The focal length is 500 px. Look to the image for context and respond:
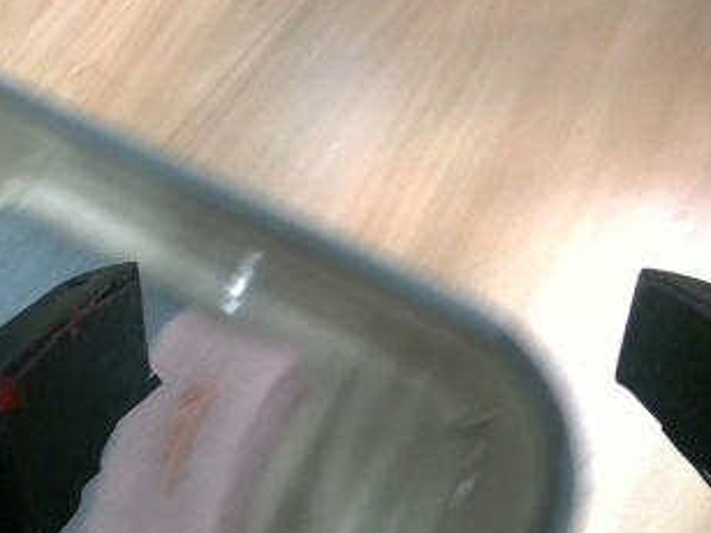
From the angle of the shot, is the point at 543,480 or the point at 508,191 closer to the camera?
the point at 543,480

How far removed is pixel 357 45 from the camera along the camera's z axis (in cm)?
25.2

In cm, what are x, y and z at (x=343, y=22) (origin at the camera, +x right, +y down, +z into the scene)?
(-0.6, -12.5, 25.7)

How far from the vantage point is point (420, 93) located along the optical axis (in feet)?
0.80

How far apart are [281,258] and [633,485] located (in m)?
0.16

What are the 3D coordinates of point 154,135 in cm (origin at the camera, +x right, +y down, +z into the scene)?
(-9.8, -6.4, 24.1)

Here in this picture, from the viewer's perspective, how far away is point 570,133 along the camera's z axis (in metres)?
0.23

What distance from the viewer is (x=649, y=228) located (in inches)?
8.65

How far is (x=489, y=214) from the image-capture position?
0.22 m

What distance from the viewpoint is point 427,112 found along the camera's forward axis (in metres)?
0.24

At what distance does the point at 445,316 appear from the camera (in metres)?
0.12

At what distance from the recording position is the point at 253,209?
0.14m

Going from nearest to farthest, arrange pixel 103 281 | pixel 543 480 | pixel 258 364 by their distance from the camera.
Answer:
pixel 103 281 < pixel 543 480 < pixel 258 364

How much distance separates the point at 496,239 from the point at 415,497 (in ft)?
0.36

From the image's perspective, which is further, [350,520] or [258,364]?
[350,520]

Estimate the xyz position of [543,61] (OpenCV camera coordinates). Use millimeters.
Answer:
(90, -99, 246)

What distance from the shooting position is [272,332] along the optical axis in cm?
20.7

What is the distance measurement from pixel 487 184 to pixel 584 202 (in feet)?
0.14

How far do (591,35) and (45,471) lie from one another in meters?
0.28

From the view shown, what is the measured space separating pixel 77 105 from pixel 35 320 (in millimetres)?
221

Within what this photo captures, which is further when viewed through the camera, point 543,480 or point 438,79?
point 438,79

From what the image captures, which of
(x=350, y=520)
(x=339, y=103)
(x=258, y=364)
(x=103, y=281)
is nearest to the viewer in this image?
(x=103, y=281)
